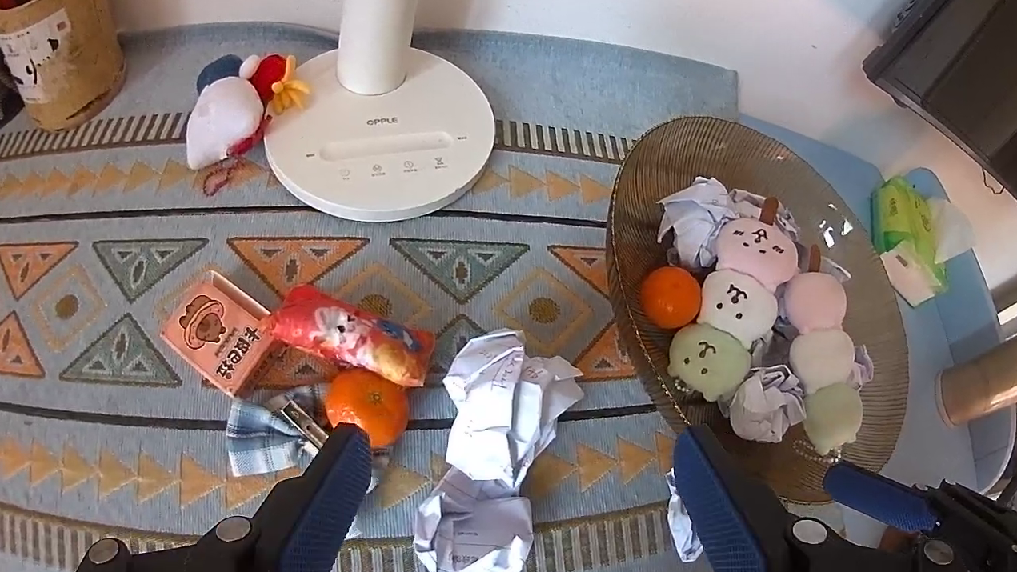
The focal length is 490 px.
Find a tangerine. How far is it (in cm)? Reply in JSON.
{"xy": [368, 403], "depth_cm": 21.3}
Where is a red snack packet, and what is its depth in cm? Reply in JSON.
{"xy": [352, 335], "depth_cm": 21.6}
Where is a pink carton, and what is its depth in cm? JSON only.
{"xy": [220, 339], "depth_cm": 21.2}
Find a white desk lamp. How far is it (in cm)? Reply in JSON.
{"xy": [380, 151], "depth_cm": 28.8}
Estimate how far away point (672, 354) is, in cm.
28.6
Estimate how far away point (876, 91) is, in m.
0.421
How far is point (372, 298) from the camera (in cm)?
26.7
